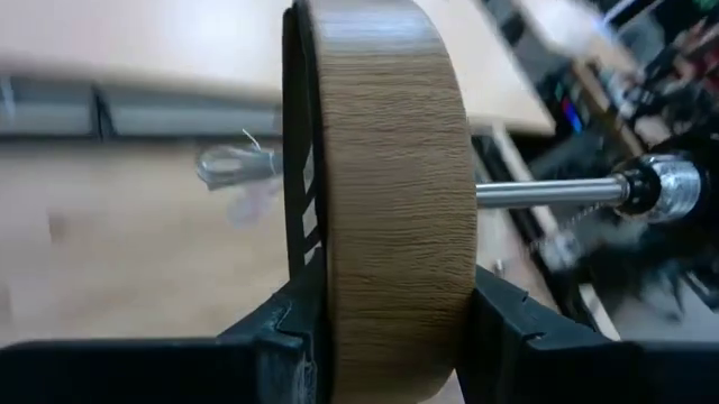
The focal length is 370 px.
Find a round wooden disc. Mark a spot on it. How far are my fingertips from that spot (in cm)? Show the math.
Where the fingertips would meet: pixel (395, 269), depth ≈ 11.0 cm
Round wooden disc: pixel (367, 66), depth ≈ 8.5 cm
Ahead = object depth - fingertip depth = 8.5 - 11.0 = -2.5 cm
Right of the fingertips ≈ -0.9 cm
Down from the fingertips ≈ -5.1 cm
Total distance = √(ahead² + right² + down²) = √((-2.5)² + (-0.9)² + (-5.1)²) = 5.8 cm
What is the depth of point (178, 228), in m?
0.424
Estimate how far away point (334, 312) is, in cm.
7.7
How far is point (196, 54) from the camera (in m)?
0.579
